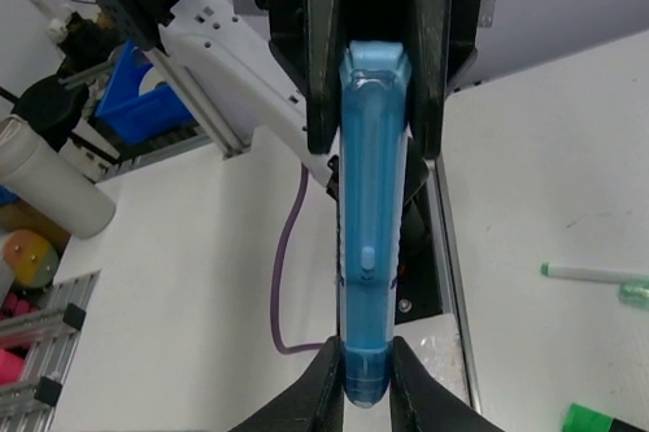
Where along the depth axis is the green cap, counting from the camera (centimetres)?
39.0
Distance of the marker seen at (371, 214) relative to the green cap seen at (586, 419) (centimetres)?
35.3
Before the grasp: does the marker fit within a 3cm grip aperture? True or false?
True.
